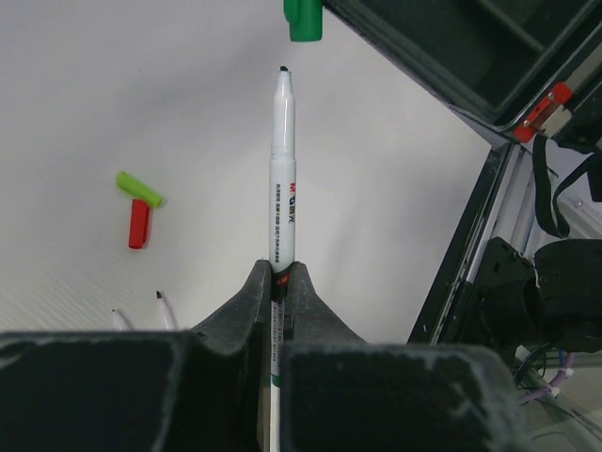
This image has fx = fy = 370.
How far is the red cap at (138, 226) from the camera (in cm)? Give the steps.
Physical size ≈ 4.3 cm
Endpoints: (136, 249), (142, 200)
Size in the image = √((142 − 136)² + (249 − 200)²) = 49 px
Distance from the camera = focal length × physical size / size in the image = 370 × 4.3 / 49 = 32.5 cm
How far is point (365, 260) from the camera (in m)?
0.382
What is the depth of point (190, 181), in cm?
34.4
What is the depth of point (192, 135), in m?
0.364
